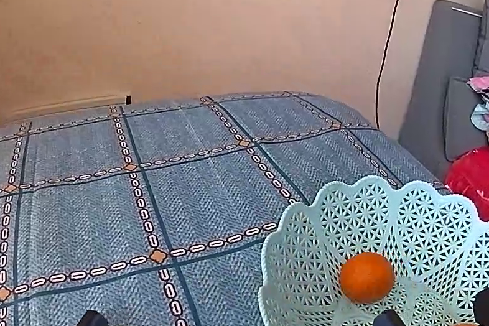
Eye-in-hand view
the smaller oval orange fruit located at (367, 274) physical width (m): 0.038
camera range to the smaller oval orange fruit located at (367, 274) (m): 0.250
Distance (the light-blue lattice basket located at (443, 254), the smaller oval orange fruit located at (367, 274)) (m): 0.087
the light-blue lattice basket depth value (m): 0.281
